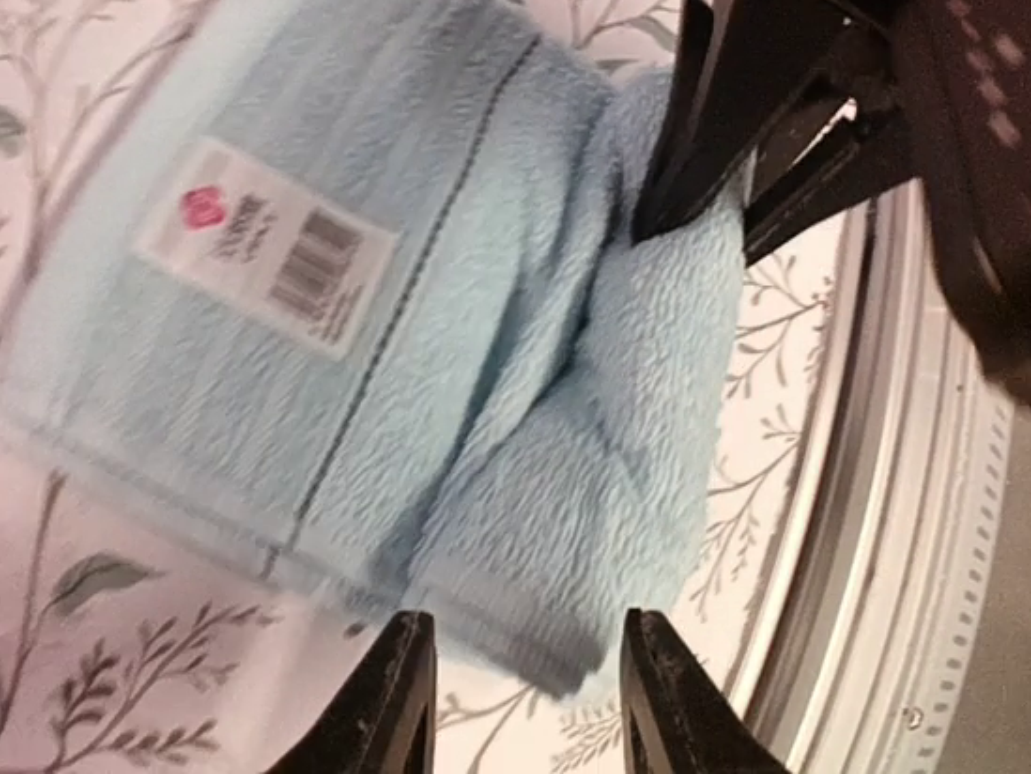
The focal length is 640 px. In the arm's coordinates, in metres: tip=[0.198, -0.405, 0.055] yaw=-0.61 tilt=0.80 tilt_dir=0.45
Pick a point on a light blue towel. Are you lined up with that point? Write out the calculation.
Light blue towel: at (342, 324)
Going straight down, the gripper lands at: (496, 619)
Offset right in the image ~ -0.023 m
Offset up in the image ~ 0.059 m
Image right, in the arm's axes = (cos(yaw), sin(yaw)) = (cos(-0.61), sin(-0.61)) = (0.820, -0.573)
Image up, in the arm's axes = (-sin(yaw), cos(yaw)) = (0.573, 0.820)
Move = offset right * image right + offset up * image up = -0.023 * (0.820, -0.573) + 0.059 * (0.573, 0.820) = (0.015, 0.062) m
Goal = tip + move = (0.198, -0.405) + (0.015, 0.062) = (0.213, -0.343) m
Length of the move = sqrt(0.015**2 + 0.062**2) = 0.064 m
Lined up (within 0.02 m)? 0.064 >= 0.02, so no
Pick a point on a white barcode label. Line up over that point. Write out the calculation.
White barcode label: at (243, 233)
Going straight down, the gripper lands at: (496, 619)
Offset right in the image ~ -0.047 m
Offset up in the image ~ 0.078 m
Image right, in the arm's axes = (cos(yaw), sin(yaw)) = (cos(-0.61), sin(-0.61)) = (0.820, -0.573)
Image up, in the arm's axes = (-sin(yaw), cos(yaw)) = (0.573, 0.820)
Move = offset right * image right + offset up * image up = -0.047 * (0.820, -0.573) + 0.078 * (0.573, 0.820) = (0.006, 0.091) m
Goal = tip + move = (0.198, -0.405) + (0.006, 0.091) = (0.204, -0.314) m
Length of the move = sqrt(0.006**2 + 0.091**2) = 0.091 m
Lined up before moving (within 0.02 m)? 0.091 >= 0.02, so no
